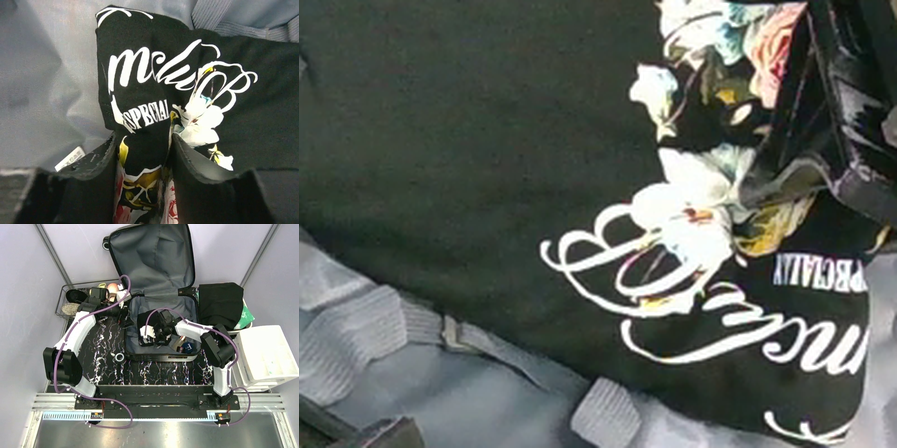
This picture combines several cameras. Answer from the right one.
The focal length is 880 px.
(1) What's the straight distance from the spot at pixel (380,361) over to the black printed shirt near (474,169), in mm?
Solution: 75 millimeters
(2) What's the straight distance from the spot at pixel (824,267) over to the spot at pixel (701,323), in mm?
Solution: 47 millimeters
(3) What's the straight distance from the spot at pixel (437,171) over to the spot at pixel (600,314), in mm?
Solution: 76 millimeters
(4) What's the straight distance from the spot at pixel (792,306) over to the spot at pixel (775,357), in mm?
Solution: 19 millimeters
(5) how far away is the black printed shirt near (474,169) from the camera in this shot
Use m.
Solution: 0.319 meters
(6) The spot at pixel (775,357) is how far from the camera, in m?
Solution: 0.293 meters
